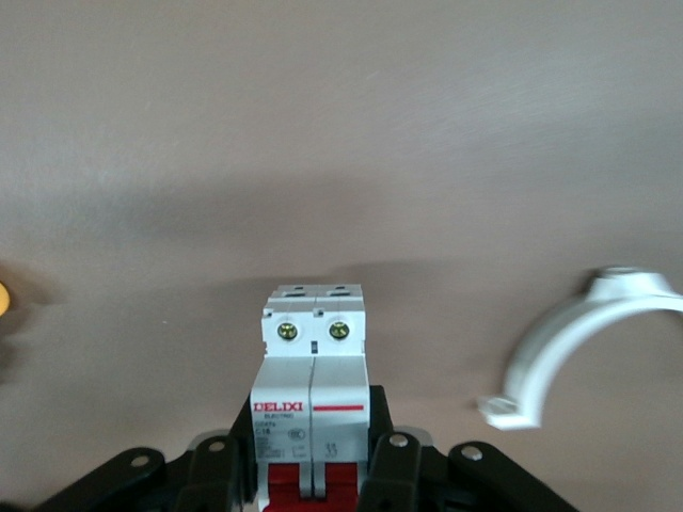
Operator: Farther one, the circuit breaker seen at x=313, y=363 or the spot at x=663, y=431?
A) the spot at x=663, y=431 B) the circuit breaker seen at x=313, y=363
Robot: A
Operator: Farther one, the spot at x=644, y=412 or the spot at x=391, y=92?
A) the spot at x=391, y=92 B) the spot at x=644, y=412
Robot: B
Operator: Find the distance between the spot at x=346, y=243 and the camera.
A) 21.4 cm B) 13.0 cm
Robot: A
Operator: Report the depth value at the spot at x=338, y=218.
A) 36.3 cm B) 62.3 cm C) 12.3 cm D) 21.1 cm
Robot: D
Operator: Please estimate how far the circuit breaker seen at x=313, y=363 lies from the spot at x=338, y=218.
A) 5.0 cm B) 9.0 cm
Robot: B
